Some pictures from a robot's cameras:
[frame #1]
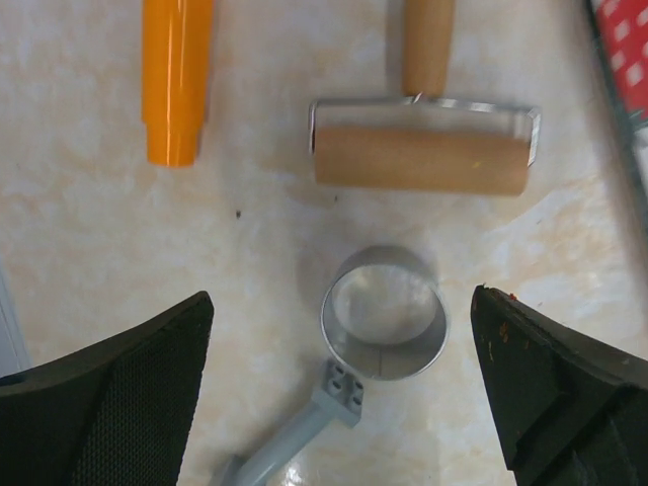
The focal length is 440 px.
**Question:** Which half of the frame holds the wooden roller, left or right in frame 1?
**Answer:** Right

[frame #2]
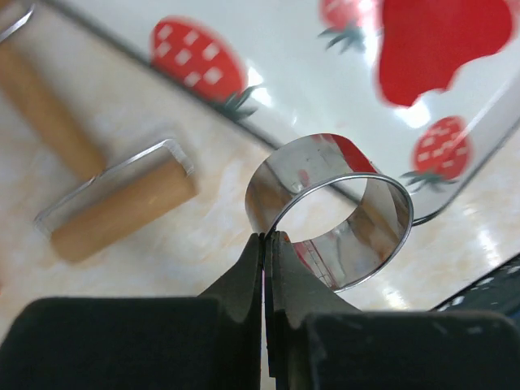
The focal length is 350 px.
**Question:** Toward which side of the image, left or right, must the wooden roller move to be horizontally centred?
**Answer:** Right

